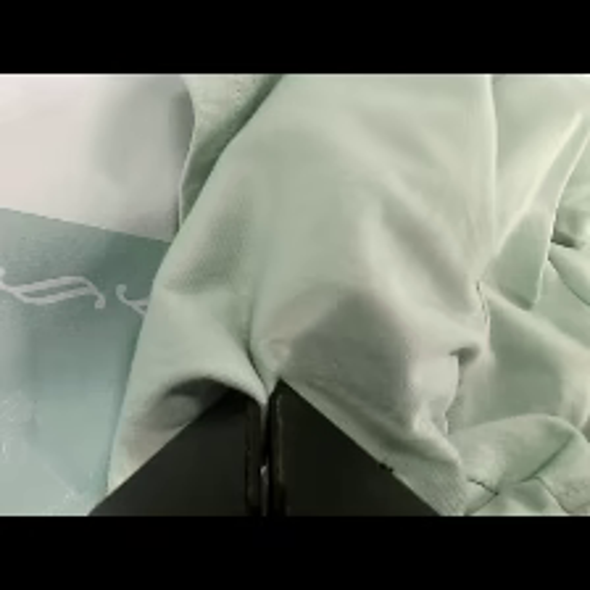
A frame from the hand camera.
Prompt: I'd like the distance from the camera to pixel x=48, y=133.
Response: Around 160 millimeters.

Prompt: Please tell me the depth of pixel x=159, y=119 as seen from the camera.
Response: Around 178 millimeters.

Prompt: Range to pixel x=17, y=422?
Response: Around 171 millimeters.

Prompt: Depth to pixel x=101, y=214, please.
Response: Around 175 millimeters.

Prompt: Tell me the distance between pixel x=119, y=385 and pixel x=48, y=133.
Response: Around 74 millimeters.

